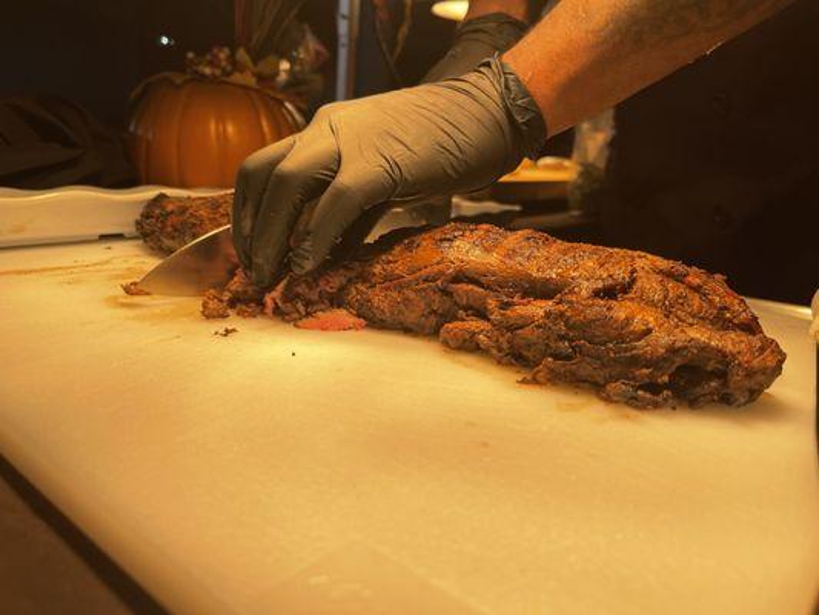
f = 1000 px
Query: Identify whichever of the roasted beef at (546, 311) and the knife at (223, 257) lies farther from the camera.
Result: the knife
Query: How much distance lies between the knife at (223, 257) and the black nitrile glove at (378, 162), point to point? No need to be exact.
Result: about 12 cm
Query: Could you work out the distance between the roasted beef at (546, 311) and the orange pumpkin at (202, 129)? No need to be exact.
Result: about 51 cm
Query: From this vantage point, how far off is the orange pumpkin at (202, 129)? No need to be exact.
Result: about 94 cm
